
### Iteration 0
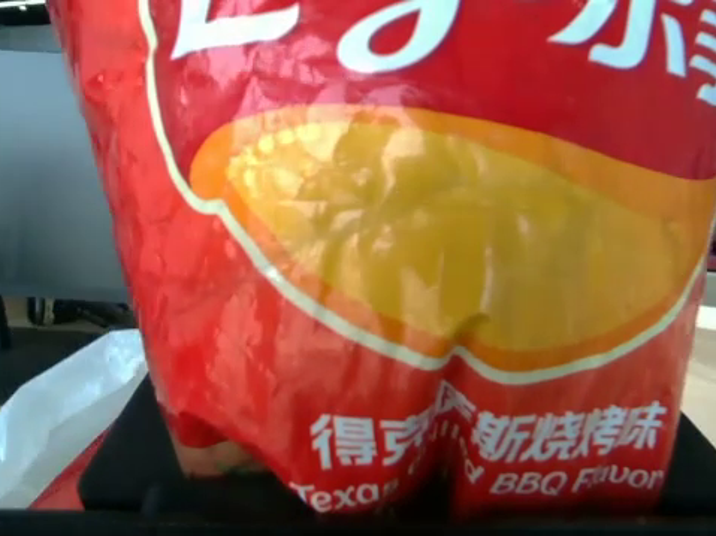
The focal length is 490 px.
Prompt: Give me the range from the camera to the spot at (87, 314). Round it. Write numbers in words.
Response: twenty-seven inches

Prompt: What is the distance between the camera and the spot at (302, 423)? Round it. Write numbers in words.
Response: two inches

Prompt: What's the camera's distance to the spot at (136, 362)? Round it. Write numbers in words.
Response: eleven inches


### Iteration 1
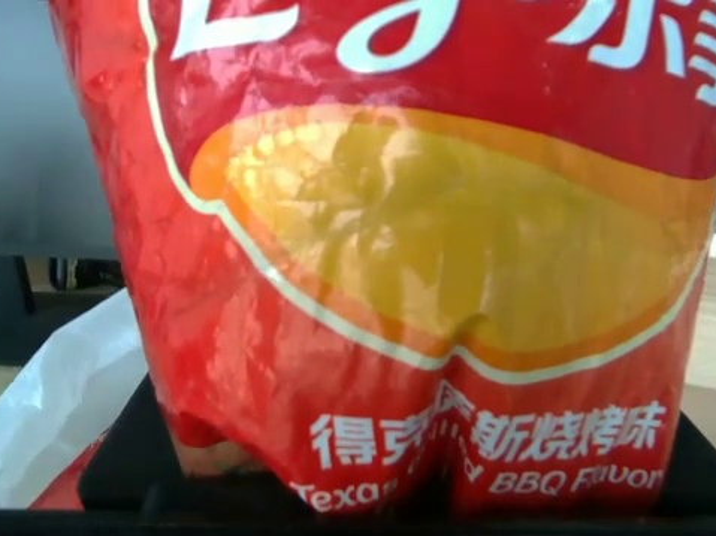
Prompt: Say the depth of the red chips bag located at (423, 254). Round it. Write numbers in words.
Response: two inches

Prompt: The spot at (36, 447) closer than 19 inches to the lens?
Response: yes

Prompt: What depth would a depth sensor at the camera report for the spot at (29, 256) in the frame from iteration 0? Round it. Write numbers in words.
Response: twenty-one inches


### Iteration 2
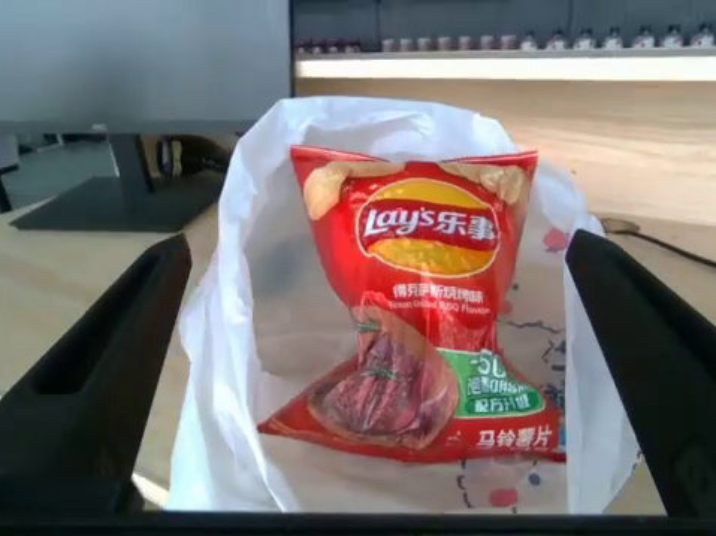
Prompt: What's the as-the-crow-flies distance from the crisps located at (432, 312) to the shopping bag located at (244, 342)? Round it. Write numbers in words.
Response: four inches

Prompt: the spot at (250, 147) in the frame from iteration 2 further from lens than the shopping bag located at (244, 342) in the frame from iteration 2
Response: yes

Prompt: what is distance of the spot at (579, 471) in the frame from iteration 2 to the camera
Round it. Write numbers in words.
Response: eight inches

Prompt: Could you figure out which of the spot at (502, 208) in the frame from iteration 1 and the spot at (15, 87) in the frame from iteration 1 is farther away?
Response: the spot at (15, 87) in the frame from iteration 1

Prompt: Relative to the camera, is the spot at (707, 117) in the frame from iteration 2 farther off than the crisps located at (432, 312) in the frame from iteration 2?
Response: yes

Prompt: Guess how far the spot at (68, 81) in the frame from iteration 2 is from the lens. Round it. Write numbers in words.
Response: twenty-two inches

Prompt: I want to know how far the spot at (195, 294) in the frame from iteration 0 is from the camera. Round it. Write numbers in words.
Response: two inches

